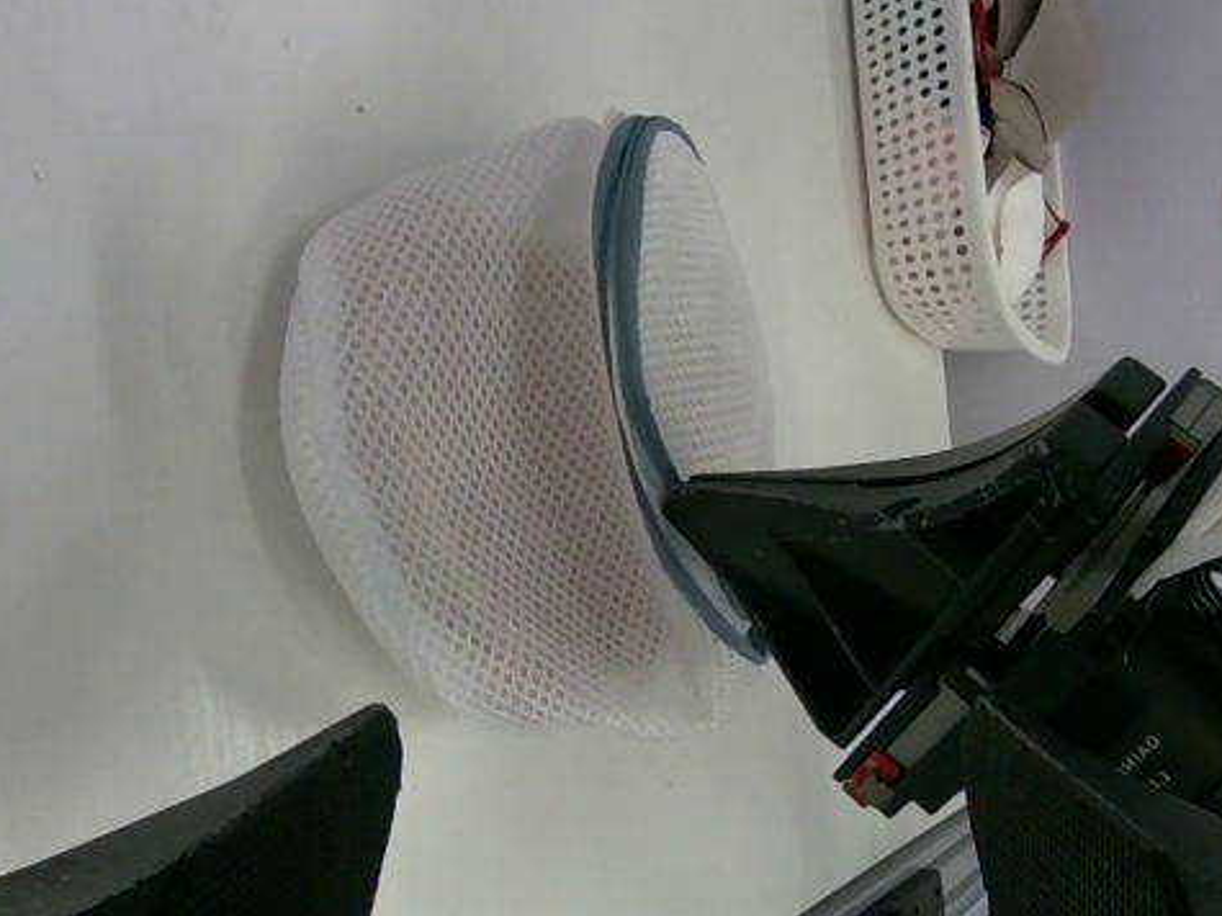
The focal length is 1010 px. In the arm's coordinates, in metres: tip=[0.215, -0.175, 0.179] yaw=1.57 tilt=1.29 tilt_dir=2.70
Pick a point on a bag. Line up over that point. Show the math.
Bag: pixel (464, 464)
Going straight down, the gripper lands at: (92, 743)
Gap right in the image: about 0.060 m
Gap up in the image: about 0.075 m
Image right, in the arm's axes = (cos(yaw), sin(yaw)) = (cos(1.57), sin(1.57)) = (0.001, 1.000)
Image up, in the arm's axes = (-sin(yaw), cos(yaw)) = (-1.000, 0.001)
Move = gap right * image right + gap up * image up = 0.060 * (0.001, 1.000) + 0.075 * (-1.000, 0.001) = (-0.075, 0.060) m
Target = tip + move = (0.215, -0.175) + (-0.075, 0.060) = (0.140, -0.115) m
Distance to move = sqrt((-0.075)^2 + 0.060^2) = 0.096 m
Lined up before the move (within 0.02 m)? 0.096 >= 0.02, so no
